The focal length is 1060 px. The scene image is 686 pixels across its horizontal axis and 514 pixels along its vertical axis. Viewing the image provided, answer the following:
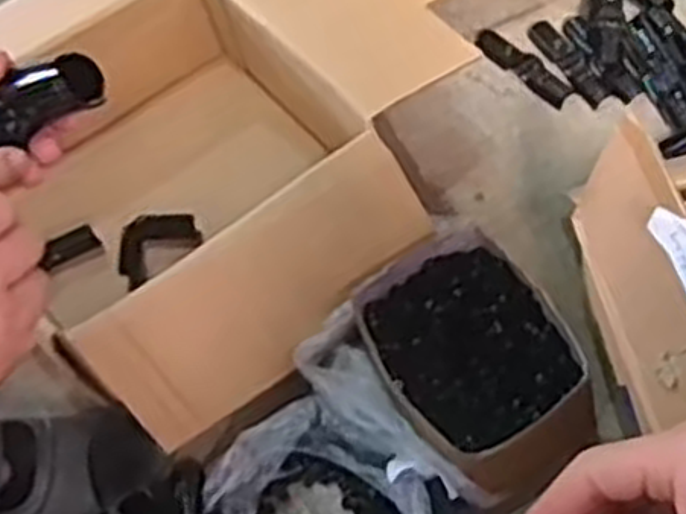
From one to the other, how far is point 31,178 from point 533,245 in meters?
0.518

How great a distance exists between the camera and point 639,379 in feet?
2.599

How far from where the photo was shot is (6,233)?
0.612m

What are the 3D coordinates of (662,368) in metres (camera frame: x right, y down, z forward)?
(0.238, 0.083, 0.763)

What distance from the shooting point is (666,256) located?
2.442 feet

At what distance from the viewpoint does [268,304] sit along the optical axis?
3.177 ft

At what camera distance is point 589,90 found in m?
1.115

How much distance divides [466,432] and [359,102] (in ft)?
1.021

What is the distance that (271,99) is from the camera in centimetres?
115.8

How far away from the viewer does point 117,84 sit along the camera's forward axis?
46.06 inches

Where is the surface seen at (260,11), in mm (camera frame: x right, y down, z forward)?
(-67, -227, 1055)

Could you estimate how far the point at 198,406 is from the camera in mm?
947

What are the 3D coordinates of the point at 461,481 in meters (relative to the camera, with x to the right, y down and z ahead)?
(0.098, 0.184, 0.867)

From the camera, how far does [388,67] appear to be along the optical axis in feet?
3.297
